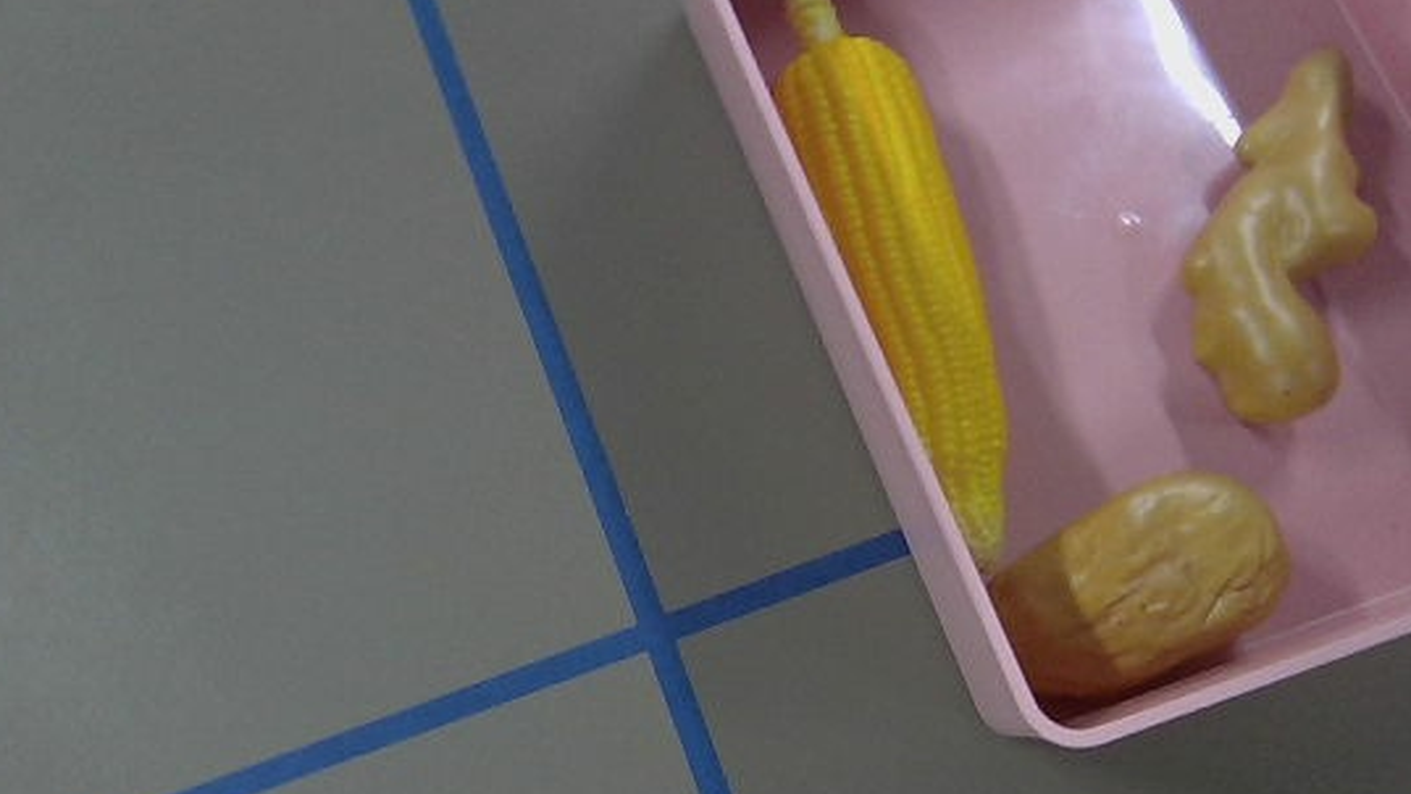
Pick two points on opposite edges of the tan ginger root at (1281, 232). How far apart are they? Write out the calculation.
True size: about 4.9 cm
Edge pixels: (1216, 216), (1361, 253)
Size in pixels = sqrt((1361 - 1216)^2 + (253 - 216)^2) = 150 px
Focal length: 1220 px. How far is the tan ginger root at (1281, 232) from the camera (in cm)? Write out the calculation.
Depth = focal length * true size / size in pixels = 1220 * 4.9 / 150 = 39.9 cm
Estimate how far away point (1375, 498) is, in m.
0.405
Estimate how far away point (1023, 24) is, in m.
0.451
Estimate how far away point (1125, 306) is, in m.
0.425
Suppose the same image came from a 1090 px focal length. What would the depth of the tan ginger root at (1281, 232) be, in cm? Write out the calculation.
Depth = focal length * true size / size in pixels = 1090 * 4.9 / 150 = 35.6 cm
